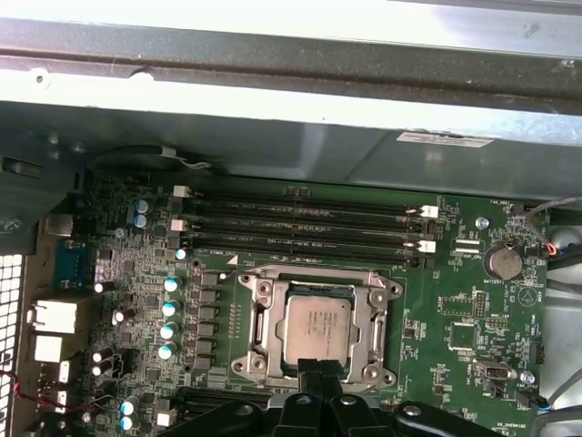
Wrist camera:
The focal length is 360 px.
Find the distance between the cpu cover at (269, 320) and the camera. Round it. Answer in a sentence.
Relative to the camera, the cpu cover at (269, 320) sits at a depth of 22 centimetres.
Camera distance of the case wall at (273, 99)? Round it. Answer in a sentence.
The distance between the lens and the case wall at (273, 99) is 8 centimetres.
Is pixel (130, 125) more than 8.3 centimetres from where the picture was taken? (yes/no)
Yes.
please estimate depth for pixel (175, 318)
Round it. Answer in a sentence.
From the viewpoint of this photo, pixel (175, 318) is 23 centimetres away.
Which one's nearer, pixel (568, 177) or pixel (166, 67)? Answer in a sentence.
Of pixel (166, 67) and pixel (568, 177), the one nearer the lens is pixel (166, 67).
